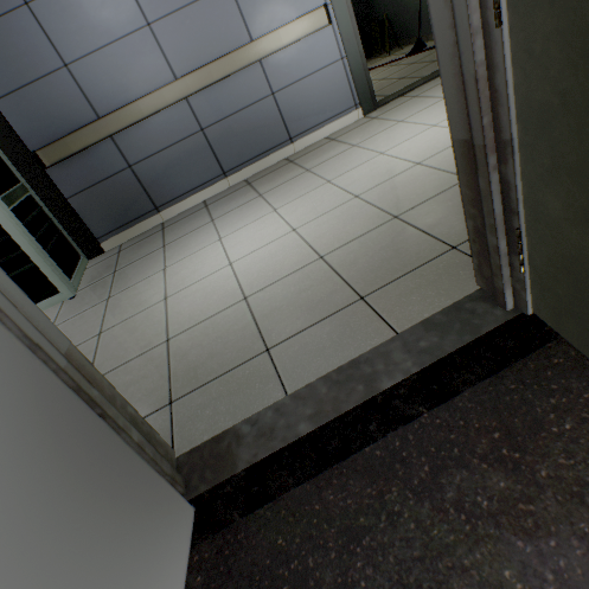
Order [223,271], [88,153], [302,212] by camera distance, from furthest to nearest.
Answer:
1. [88,153]
2. [302,212]
3. [223,271]

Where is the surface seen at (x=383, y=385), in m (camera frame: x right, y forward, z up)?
(0.31, 1.39, -0.32)

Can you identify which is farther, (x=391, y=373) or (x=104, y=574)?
(x=391, y=373)

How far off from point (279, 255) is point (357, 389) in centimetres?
121

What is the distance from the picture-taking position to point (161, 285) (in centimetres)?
275

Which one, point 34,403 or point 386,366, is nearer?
point 34,403

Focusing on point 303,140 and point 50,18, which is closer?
point 50,18

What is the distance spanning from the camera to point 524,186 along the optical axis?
3.61ft

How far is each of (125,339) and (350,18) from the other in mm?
3663

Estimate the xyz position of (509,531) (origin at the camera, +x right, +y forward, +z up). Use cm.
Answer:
(50, 96, -55)

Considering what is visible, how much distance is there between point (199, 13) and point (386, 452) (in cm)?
382

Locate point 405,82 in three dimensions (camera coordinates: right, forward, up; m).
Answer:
(1.37, 4.62, 2.64)

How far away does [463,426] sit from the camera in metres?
1.18

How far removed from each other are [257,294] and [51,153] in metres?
2.70

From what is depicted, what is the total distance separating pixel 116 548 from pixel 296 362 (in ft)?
2.94

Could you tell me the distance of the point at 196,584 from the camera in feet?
3.66

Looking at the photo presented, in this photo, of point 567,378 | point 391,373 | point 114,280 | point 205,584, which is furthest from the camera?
point 114,280

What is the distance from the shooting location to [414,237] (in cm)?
202

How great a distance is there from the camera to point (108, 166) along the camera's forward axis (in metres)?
3.58

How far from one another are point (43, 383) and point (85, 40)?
349 cm

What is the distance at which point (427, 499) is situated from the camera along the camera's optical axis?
1071 mm

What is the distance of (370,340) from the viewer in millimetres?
1579

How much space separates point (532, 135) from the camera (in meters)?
0.97
